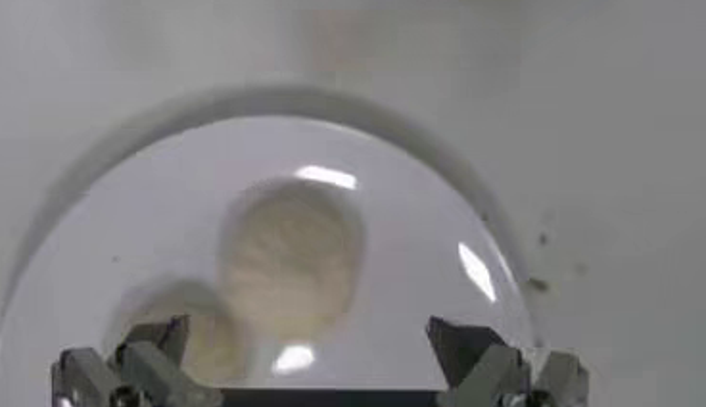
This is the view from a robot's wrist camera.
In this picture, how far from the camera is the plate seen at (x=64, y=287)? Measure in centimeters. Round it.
roughly 33 centimeters
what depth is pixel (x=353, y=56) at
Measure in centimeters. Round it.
roughly 38 centimeters
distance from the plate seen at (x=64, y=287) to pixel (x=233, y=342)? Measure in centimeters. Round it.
roughly 10 centimeters
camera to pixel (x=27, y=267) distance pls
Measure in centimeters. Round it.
roughly 32 centimeters
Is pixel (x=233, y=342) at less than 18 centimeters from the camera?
no
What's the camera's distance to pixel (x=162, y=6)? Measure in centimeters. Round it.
roughly 36 centimeters
